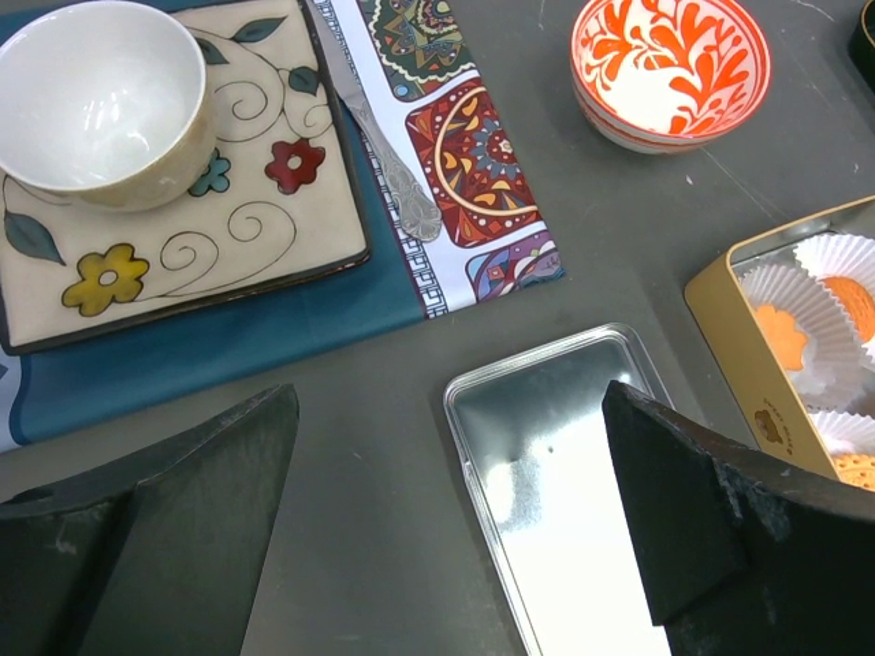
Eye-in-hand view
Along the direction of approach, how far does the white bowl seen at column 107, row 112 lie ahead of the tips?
Around 0.219 meters
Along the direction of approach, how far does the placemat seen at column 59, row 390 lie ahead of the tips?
Around 0.080 meters
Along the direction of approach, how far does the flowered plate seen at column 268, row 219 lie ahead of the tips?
Around 0.173 meters
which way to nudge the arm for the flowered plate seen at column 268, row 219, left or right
Left
